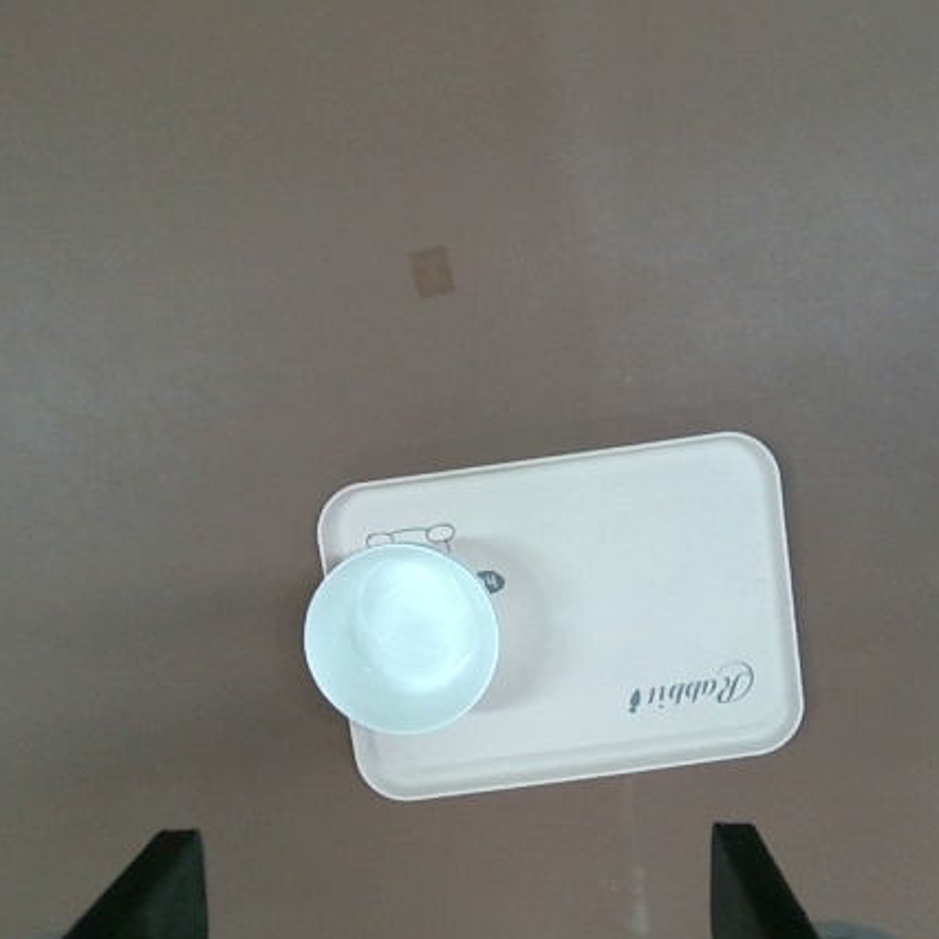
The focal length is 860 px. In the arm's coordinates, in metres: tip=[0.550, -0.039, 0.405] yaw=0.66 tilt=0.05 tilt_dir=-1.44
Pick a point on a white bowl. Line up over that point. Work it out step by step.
White bowl: pixel (402, 638)
Going straight down, the gripper lands at: (517, 530)
Offset right in the image ≈ -0.077 m
Offset up in the image ≈ -0.068 m
Image right, in the arm's axes = (cos(yaw), sin(yaw)) = (cos(0.66), sin(0.66)) = (0.790, 0.613)
Image up, in the arm's axes = (-sin(yaw), cos(yaw)) = (-0.613, 0.790)
Move = offset right × image right + offset up × image up = -0.077 × (0.790, 0.613) + (-0.068) × (-0.613, 0.790) = (-0.019, -0.101) m
Goal = tip + move = (0.550, -0.039) + (-0.019, -0.101) = (0.531, -0.140) m
Distance to move = √((-0.019)² + (-0.101)²) = 0.103 m
Lined up already (within 0.02 m)? 0.103 ≥ 0.02, so no
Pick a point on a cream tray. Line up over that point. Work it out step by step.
Cream tray: pixel (686, 620)
Going straight down, the gripper lands at: (517, 530)
Offset right in the image ≈ 0.113 m
Offset up in the image ≈ -0.063 m
Image right, in the arm's axes = (cos(yaw), sin(yaw)) = (cos(0.66), sin(0.66)) = (0.790, 0.613)
Image up, in the arm's axes = (-sin(yaw), cos(yaw)) = (-0.613, 0.790)
Move = offset right × image right + offset up × image up = 0.113 × (0.790, 0.613) + (-0.063) × (-0.613, 0.790) = (0.128, 0.019) m
Goal = tip + move = (0.550, -0.039) + (0.128, 0.019) = (0.678, -0.020) m
Distance to move = √(0.128² + 0.019²) = 0.129 m
Lined up already (within 0.02 m)? 0.129 ≥ 0.02, so no
